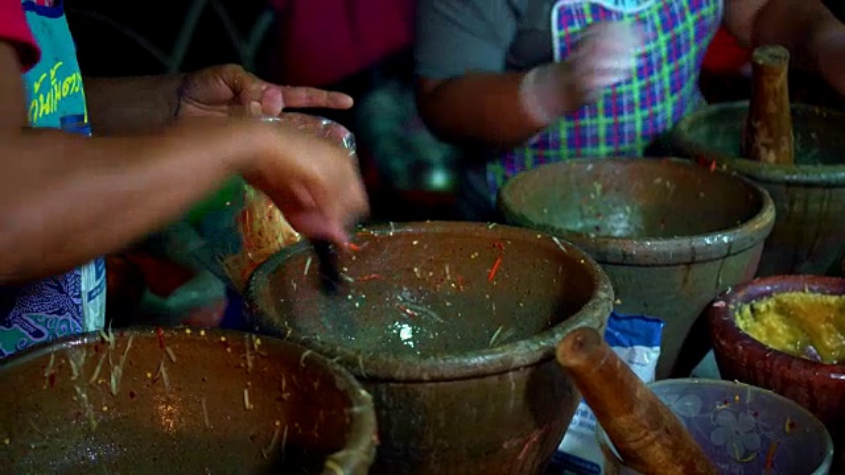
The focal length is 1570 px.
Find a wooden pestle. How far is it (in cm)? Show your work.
Location: (770, 108)
Endpoints: (769, 162), (770, 45)
Size in pixels = √((770 − 769)² + (162 − 45)²) = 117 px
Physical size ≈ 13.4 cm
Distance = focal length × physical size ÷ size in pixels = 1570 × 13.4 ÷ 117 = 179.8 cm
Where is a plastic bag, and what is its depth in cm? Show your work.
Location: (243, 218)
Endpoints: (196, 265), (337, 123)
Size in pixels = √((337 − 196)² + (265 − 123)²) = 200 px
Physical size ≈ 19.7 cm
Distance = focal length × physical size ÷ size in pixels = 1570 × 19.7 ÷ 200 = 154.6 cm
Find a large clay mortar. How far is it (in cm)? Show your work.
Location: (652, 232)
Endpoints: (512, 180), (753, 275)
Size in pixels = √((753 − 512)² + (275 − 180)²) = 259 px
Physical size ≈ 28.0 cm
Distance = focal length × physical size ÷ size in pixels = 1570 × 28.0 ÷ 259 = 169.7 cm
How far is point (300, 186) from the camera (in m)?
1.235
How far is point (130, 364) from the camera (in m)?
1.265
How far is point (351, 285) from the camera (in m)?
1.469
